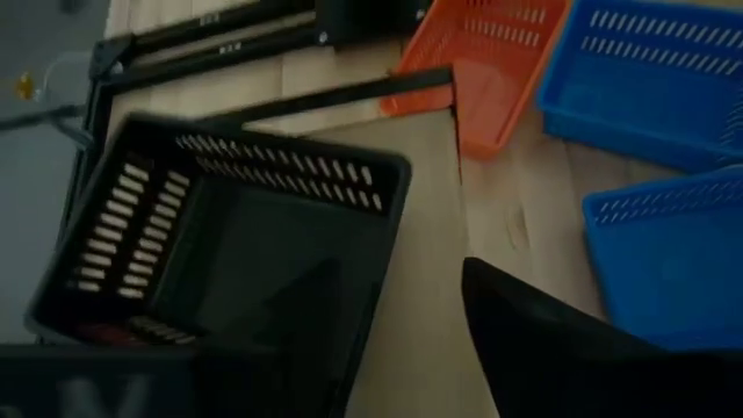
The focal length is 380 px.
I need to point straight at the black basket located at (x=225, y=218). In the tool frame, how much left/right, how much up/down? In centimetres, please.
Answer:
left 9.6 cm, down 2.2 cm
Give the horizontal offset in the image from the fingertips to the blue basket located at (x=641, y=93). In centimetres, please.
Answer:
right 21.8 cm
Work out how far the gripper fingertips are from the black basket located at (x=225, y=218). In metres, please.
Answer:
about 0.143 m
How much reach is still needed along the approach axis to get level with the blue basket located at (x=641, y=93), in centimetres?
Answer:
about 23.8 cm
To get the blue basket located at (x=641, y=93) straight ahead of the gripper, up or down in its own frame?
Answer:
up
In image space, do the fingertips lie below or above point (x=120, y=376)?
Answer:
above
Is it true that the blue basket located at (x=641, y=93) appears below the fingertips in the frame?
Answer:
no
